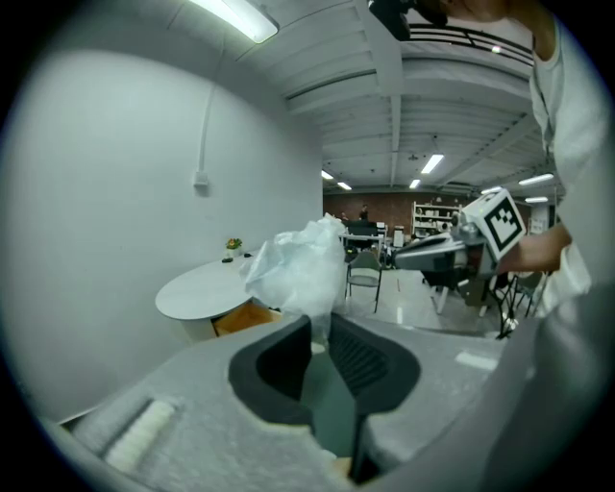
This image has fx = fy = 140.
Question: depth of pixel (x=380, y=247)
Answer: Roughly 3.857 m from the viewpoint.

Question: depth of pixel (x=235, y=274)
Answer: Roughly 0.736 m from the viewpoint.

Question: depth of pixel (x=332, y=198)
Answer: Roughly 5.090 m from the viewpoint.

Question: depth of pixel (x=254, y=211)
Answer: Roughly 1.234 m from the viewpoint.

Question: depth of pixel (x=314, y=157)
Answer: Roughly 2.077 m from the viewpoint.

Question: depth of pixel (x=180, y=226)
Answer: Roughly 0.715 m from the viewpoint.

